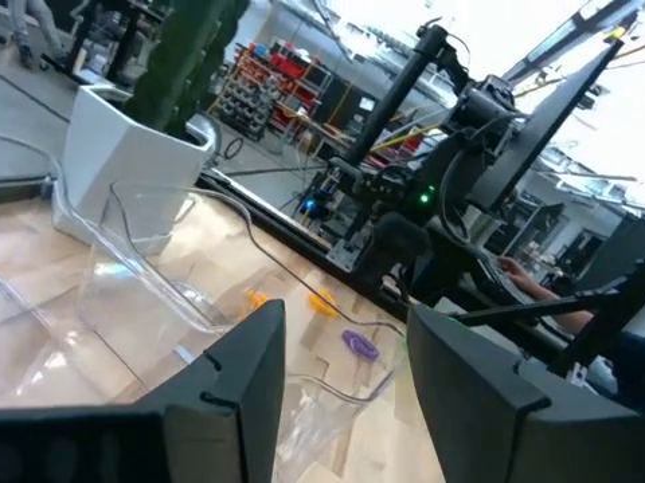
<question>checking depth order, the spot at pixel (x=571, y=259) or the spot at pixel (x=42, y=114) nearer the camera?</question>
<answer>The spot at pixel (x=42, y=114), it seems.</answer>
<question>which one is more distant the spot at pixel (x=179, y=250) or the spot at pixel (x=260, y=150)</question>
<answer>Looks like the spot at pixel (x=260, y=150).</answer>
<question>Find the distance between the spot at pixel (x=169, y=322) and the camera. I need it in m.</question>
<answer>0.33 m or so.</answer>
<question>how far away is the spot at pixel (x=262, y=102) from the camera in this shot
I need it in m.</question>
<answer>It's about 3.86 m away.</answer>
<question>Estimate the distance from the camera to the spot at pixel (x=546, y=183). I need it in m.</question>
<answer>Roughly 3.70 m from the viewpoint.</answer>
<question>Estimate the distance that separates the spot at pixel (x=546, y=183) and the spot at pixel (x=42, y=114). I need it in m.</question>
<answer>roughly 3.74 m</answer>
